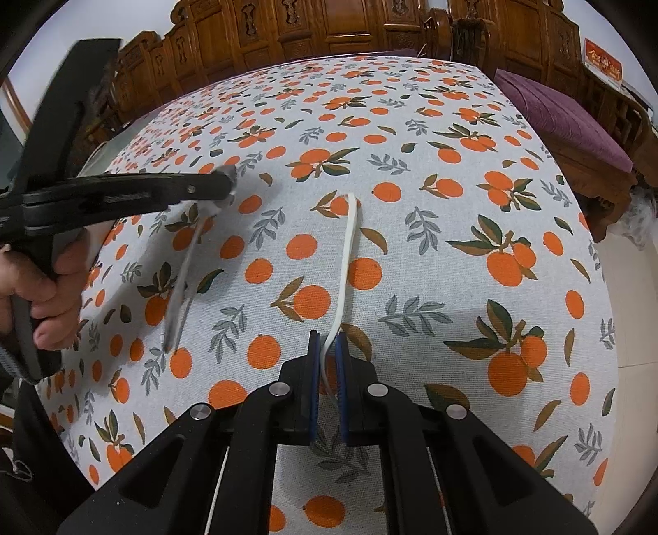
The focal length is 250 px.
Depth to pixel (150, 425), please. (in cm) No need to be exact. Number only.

12

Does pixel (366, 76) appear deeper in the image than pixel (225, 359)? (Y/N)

Y.

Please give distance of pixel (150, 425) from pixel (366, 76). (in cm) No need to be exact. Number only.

51

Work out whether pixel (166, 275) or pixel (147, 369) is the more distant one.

pixel (166, 275)

